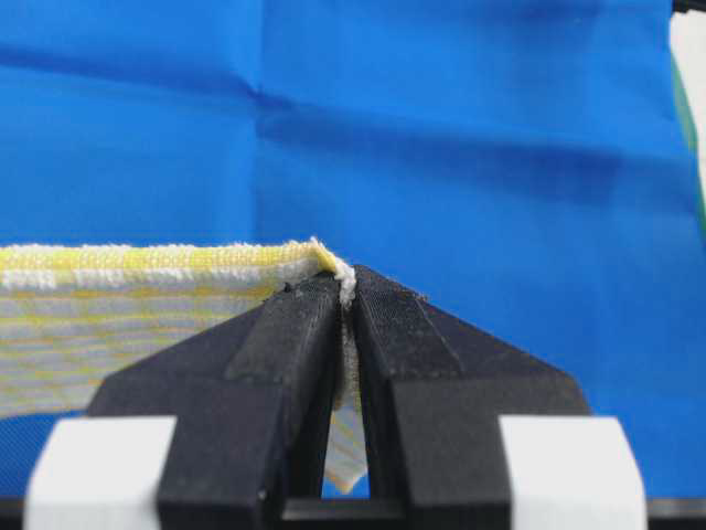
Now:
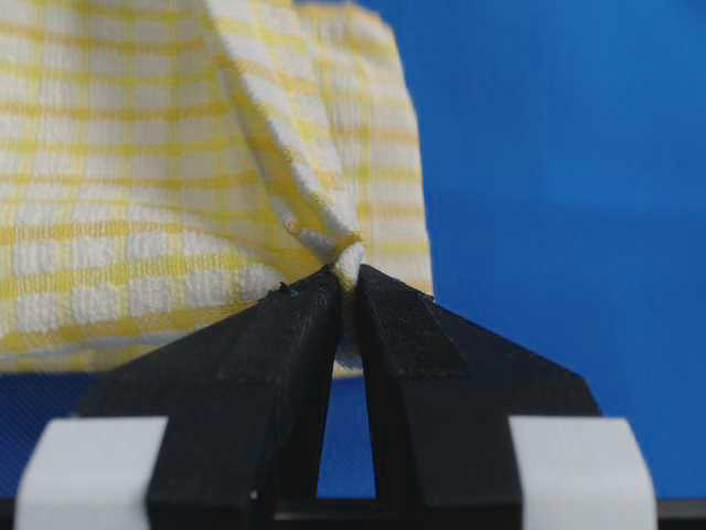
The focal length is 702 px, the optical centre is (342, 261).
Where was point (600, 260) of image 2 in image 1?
out of view
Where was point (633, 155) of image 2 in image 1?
out of view
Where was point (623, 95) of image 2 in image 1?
out of view
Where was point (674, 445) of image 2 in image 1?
out of view
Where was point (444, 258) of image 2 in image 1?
out of view
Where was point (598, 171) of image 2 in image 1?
out of view
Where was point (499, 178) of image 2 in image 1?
out of view
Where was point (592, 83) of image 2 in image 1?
out of view
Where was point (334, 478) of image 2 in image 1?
out of view
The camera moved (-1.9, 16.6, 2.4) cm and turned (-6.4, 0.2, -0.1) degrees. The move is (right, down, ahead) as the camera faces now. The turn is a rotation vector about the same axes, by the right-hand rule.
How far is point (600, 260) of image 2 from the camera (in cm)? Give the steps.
Same point in image 1: out of view, so can't triangulate
Estimated depth ≈ 26.1 cm
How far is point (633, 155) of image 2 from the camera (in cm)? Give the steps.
Same point in image 1: out of view, so can't triangulate
Estimated depth ≈ 28.4 cm
